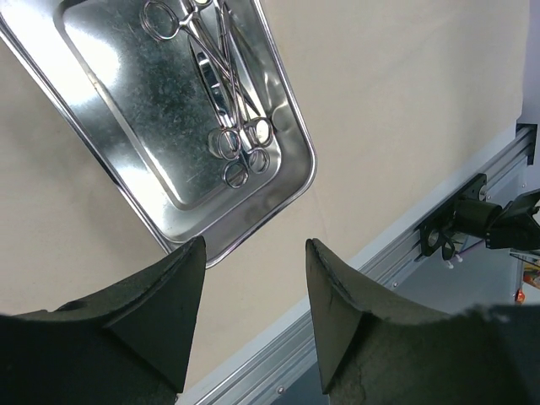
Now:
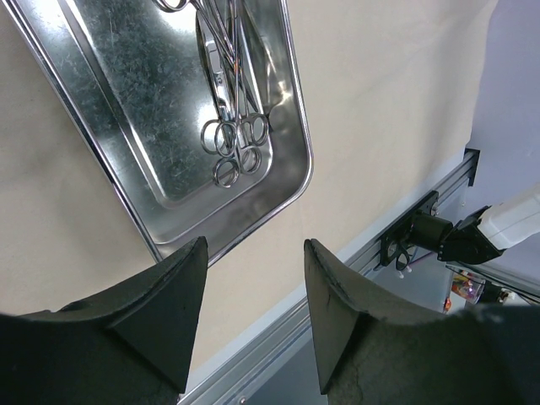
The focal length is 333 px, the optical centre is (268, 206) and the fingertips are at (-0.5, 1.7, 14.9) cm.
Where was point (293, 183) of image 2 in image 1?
[300, 178]
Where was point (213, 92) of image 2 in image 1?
[212, 104]
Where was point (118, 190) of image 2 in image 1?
[129, 198]
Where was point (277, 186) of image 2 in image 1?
[287, 183]
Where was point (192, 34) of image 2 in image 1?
[186, 56]
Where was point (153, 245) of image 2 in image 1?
[167, 244]
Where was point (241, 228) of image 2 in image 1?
[250, 224]
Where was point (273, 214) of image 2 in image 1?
[279, 210]
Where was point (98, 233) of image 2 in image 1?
[122, 236]
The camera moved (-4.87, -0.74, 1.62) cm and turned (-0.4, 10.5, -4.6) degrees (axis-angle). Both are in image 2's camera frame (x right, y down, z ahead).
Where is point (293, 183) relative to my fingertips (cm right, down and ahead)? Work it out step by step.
Match in image 1: (300, 178)
Lens distortion: small
Without the rotation = (300, 178) rotated by (0.4, -10.5, 4.6) degrees = (241, 176)
Shift in x = 241 - 293 = -52 px
Pixels from centre = 241 - 268 = -27 px
Depth = (focal length · move right - pixels from centre · move ahead) / shift = (333 · (-4.87) - (-27) · 1.62) / (-52) = (-1621.71 - (-43.74)) / (-52) = -1577.97 / (-52) = 30.3 cm
Right of the camera = (x - centre x) · depth / focal length = (293 - 268) · 30.3 / 333 = 2.3 cm
Down from the camera = (y - centre y) · depth / focal length = (183 - 206) · 30.3 / 333 = -2.1 cm
Offset = (right, down, depth) - fingertips = (2.3, -2.1, 30.3) - (-0.5, 1.7, 14.9) = (2.8, -3.8, 15.4) cm
Is that point where the fingertips would close? no
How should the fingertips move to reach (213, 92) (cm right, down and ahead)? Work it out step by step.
Match in image 1: (212, 104)
Lens distortion: small
Without the rotation = (212, 104) rotated by (0.4, -10.5, 4.6) degrees = (155, 90)
Shift in x = 155 - 213 = -58 px
Pixels from centre = 155 - 268 = -113 px
Depth = (focal length · move right - pixels from centre · move ahead) / shift = (333 · (-4.87) - (-113) · 1.62) / (-58) = (-1621.71 - (-183.06)) / (-58) = -1438.65 / (-58) = 24.8 cm
Right of the camera = (x - centre x) · depth / focal length = (213 - 268) · 24.8 / 333 = -4.1 cm
Down from the camera = (y - centre y) · depth / focal length = (92 - 206) · 24.8 / 333 = -8.5 cm
Offset = (right, down, depth) - fingertips = (-4.1, -8.5, 24.8) - (-0.5, 1.7, 14.9) = (-3.6, -10.2, 9.9) cm
Is that point where the fingertips would close? no
